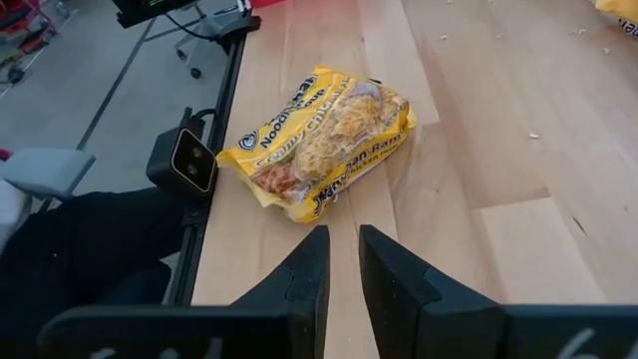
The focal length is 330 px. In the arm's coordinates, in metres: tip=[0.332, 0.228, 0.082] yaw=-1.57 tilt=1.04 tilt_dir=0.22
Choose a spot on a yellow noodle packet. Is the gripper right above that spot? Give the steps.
Yellow noodle packet: at (344, 123)
Spot straight below the gripper: (393, 312)
Offset right in the picture: about -0.011 m
Offset up in the picture: about 0.115 m
Picture right, in the arm's axes = (cos(yaw), sin(yaw)) = (cos(-1.57), sin(-1.57)) = (0.001, -1.000)
Picture up, in the arm's axes = (-sin(yaw), cos(yaw)) = (1.000, 0.001)
Move = offset right * picture right + offset up * picture up = -0.011 * (0.001, -1.000) + 0.115 * (1.000, 0.001) = (0.115, 0.011) m
New position = tip + move = (0.332, 0.228) + (0.115, 0.011) = (0.447, 0.239) m
Length of the move = sqrt(0.115^2 + 0.011^2) = 0.116 m
Lined up (within 0.02 m)? 0.116 >= 0.02, so no
